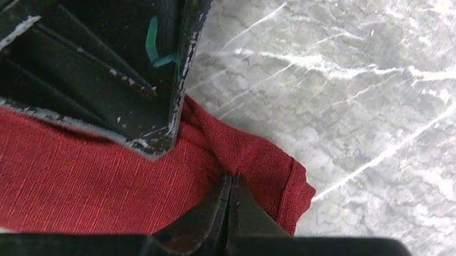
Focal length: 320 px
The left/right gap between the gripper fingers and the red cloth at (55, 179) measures 80 mm to the left.
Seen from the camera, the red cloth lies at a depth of 142 mm.
